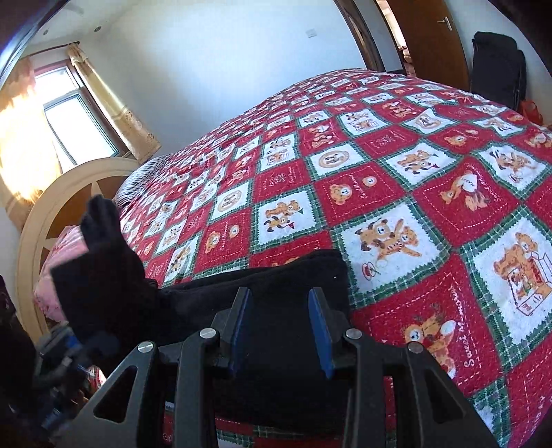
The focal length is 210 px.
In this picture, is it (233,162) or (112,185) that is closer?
(233,162)

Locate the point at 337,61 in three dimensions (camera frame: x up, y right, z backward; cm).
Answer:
(187.8, 63.1, -162.4)

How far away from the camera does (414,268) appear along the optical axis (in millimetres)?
140

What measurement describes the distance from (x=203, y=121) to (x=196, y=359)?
2.531 meters

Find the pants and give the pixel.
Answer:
[283, 330]

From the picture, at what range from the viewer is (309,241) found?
0.222 metres

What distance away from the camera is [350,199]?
0.235m

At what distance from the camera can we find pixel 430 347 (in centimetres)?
9.3

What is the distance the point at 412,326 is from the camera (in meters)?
0.114

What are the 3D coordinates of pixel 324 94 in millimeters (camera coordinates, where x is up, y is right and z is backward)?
(547, 175, -664)

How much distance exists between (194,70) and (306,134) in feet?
7.113

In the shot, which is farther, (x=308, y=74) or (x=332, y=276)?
(x=308, y=74)

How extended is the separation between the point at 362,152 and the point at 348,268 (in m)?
0.209

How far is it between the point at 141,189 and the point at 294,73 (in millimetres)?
1859

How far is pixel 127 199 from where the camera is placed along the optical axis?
1.104 m

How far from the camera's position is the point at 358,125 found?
1.206 ft

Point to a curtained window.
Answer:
(72, 127)

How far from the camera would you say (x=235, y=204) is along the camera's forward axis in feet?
1.151

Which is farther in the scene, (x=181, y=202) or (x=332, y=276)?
(x=181, y=202)

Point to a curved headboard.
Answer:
(45, 206)
